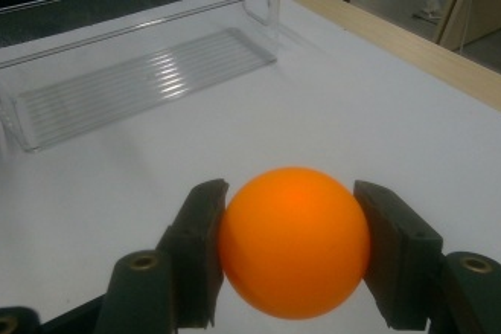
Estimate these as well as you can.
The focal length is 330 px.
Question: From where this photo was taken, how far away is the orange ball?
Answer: 0.071 m

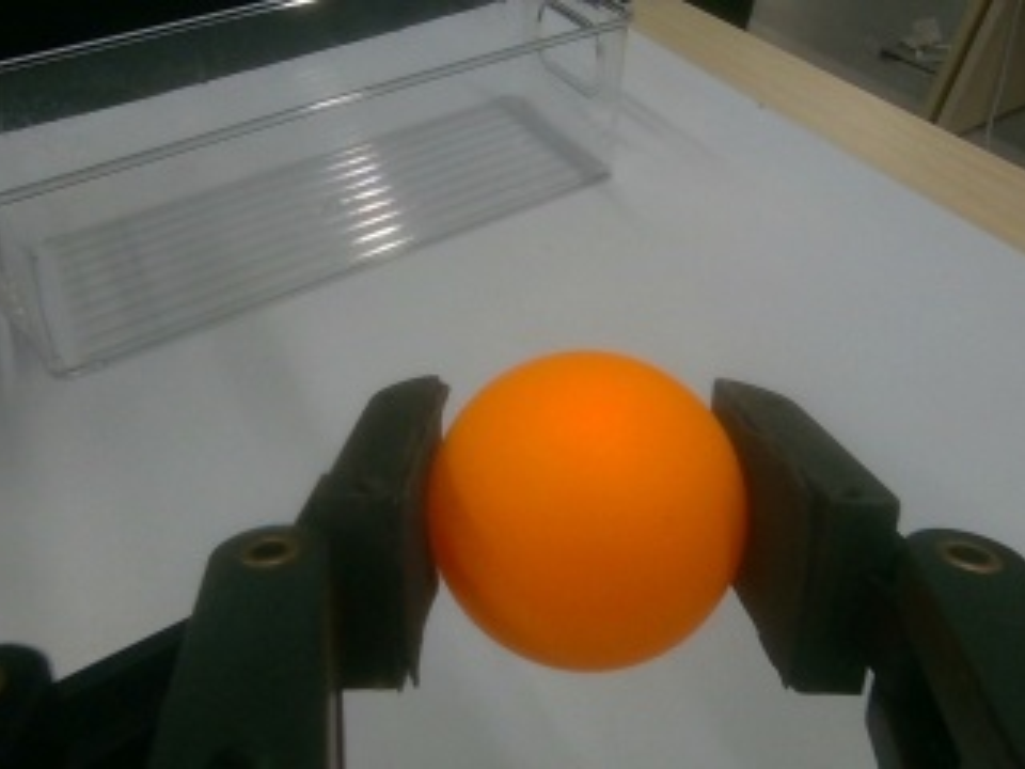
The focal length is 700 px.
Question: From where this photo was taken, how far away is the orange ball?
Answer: 0.071 m

